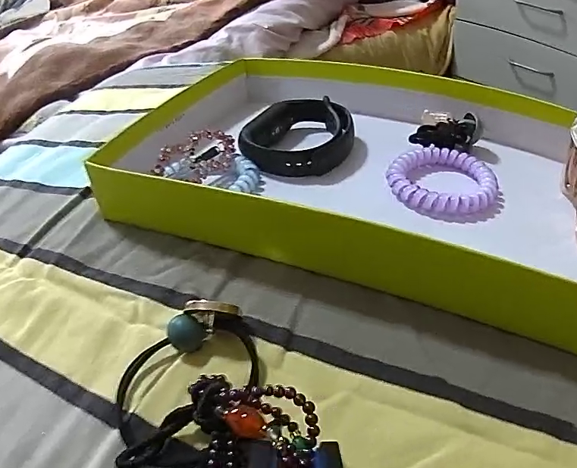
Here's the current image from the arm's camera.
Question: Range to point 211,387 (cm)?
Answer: Roughly 12.7 cm.

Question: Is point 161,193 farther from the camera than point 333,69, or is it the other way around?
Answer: Point 333,69.

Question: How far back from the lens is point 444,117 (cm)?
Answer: Roughly 24.7 cm.

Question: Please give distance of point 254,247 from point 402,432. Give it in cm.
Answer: Roughly 9.4 cm.

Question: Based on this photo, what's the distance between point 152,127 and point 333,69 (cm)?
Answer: Roughly 11.8 cm.

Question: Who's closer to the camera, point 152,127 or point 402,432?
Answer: Point 402,432.

